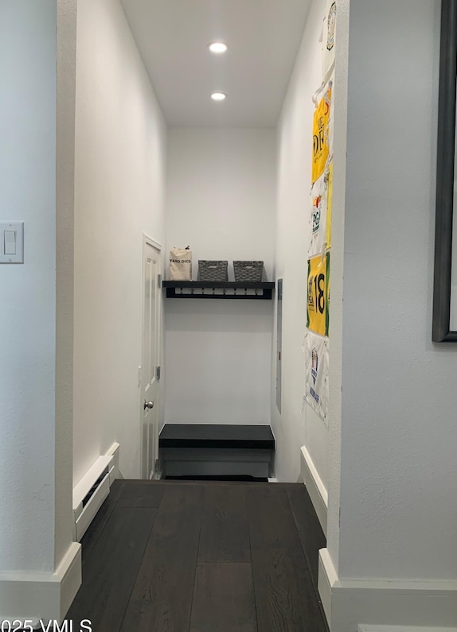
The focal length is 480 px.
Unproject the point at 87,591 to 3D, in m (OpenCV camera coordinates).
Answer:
(-0.43, 0.84, 1.48)

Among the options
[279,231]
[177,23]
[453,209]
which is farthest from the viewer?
[279,231]

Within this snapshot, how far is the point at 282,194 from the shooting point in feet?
12.7

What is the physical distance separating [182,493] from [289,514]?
50 cm

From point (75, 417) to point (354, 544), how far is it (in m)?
1.12

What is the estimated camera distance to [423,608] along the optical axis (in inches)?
51.8

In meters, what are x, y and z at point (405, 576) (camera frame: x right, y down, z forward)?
(0.49, 0.72, 1.33)

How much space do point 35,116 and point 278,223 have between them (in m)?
3.09

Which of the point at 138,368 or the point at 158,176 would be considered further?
the point at 158,176

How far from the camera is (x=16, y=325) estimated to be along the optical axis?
1.32 metres

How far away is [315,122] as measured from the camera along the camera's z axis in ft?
7.40

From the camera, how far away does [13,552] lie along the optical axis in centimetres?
135

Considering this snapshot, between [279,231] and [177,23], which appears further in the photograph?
[279,231]

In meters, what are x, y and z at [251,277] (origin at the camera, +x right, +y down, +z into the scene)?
(0.22, -0.36, 4.41)

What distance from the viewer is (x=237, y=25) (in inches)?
109

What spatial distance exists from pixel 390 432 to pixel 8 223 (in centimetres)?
119

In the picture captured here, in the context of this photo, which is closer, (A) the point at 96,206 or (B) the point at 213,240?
(A) the point at 96,206

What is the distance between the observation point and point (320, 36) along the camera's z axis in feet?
7.39

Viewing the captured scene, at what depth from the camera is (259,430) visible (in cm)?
452

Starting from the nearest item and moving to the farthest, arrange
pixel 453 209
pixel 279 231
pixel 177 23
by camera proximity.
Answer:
pixel 453 209 < pixel 177 23 < pixel 279 231

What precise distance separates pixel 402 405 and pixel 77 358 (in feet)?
4.08

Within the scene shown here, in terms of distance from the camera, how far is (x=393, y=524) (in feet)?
4.37

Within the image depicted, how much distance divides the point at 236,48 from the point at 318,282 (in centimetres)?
183
